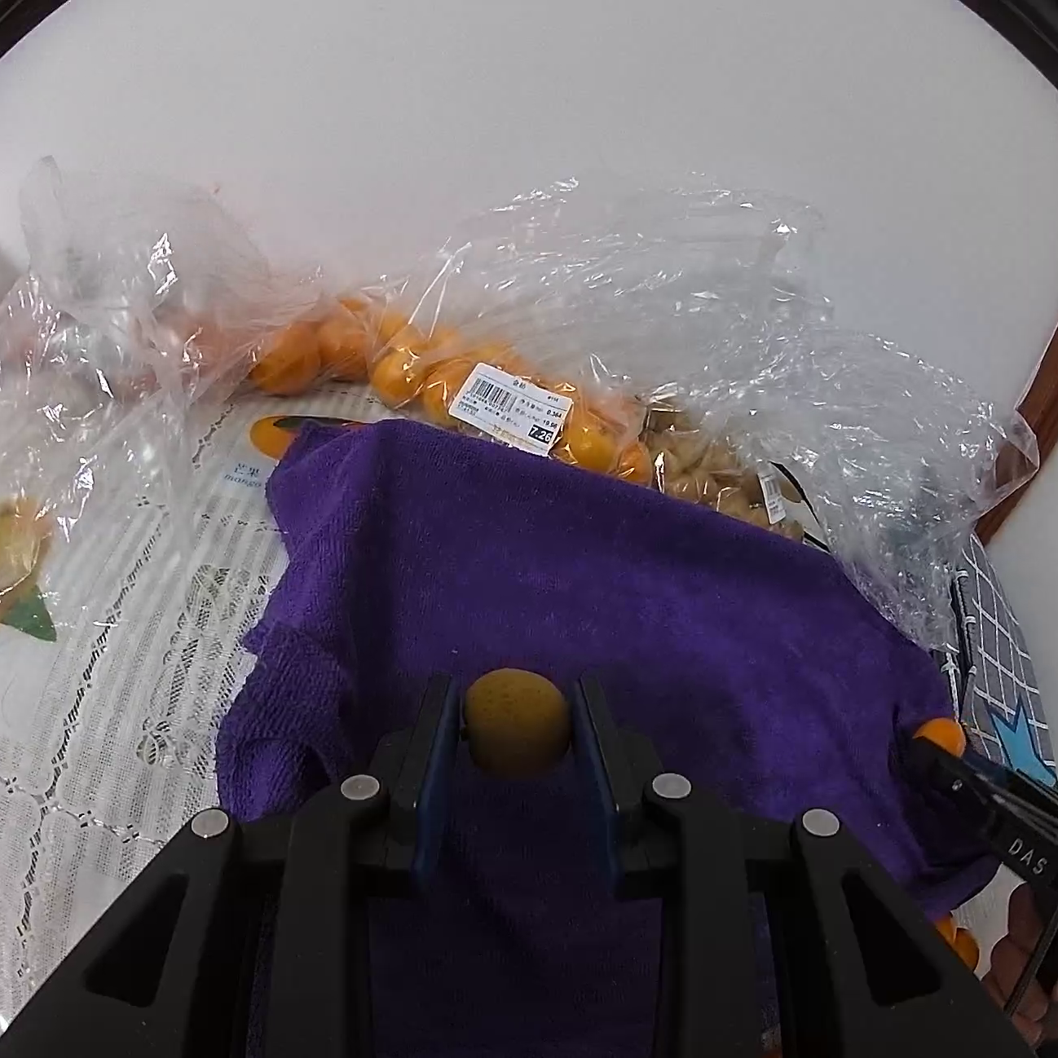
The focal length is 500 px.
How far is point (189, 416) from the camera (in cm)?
17.1
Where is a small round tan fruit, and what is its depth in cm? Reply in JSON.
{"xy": [517, 720], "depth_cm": 10.9}
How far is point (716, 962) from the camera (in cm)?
4.2
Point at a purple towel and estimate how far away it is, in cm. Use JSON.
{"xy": [603, 586], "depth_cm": 21.4}
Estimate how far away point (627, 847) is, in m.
0.069
